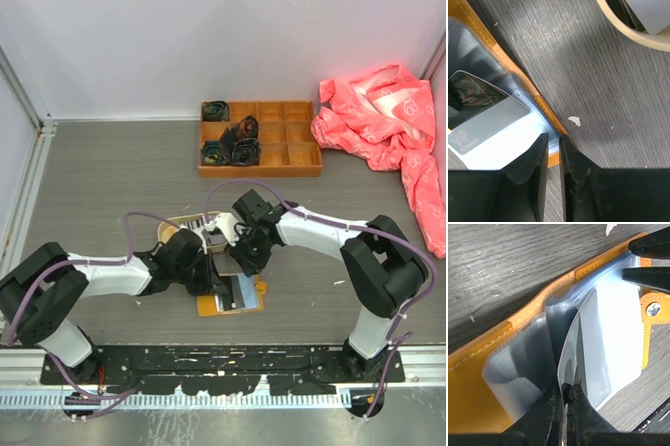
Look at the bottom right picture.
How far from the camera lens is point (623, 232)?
0.486 ft

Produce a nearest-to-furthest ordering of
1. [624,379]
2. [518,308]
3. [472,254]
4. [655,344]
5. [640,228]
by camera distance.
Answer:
[472,254], [518,308], [640,228], [624,379], [655,344]

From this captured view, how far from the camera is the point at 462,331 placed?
0.362 feet

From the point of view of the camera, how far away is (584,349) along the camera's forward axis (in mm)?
151

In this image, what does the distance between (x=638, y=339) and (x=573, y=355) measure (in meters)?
0.068

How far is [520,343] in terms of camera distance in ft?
0.407

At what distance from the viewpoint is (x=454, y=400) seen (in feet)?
0.370

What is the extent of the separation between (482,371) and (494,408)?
2.2 centimetres

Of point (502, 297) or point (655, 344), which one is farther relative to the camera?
point (655, 344)

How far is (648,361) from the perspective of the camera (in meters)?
0.226

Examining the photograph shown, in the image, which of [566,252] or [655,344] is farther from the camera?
[655,344]

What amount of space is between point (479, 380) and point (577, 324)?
0.175 feet

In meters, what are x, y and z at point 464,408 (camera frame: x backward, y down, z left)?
(-0.117, 0.031, 0.040)

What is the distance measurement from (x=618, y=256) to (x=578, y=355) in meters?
0.056

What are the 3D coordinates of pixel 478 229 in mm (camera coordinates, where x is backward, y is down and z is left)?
(-100, -37, 28)

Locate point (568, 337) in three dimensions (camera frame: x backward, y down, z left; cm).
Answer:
(-13.4, 0.1, -0.5)

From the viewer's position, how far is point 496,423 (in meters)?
0.132

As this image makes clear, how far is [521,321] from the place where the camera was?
12.2 centimetres

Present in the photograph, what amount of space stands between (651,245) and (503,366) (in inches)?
3.35

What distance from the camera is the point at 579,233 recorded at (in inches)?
5.11

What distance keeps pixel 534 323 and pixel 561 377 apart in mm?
28

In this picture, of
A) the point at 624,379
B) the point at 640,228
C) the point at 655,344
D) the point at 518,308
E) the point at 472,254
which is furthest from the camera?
the point at 655,344
